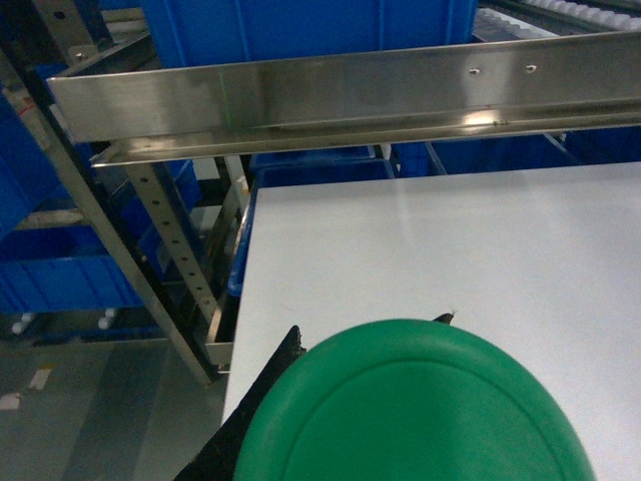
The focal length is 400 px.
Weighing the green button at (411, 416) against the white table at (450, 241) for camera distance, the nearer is the green button.
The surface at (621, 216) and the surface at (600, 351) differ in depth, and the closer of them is the surface at (600, 351).
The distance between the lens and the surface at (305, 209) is 534 millimeters.
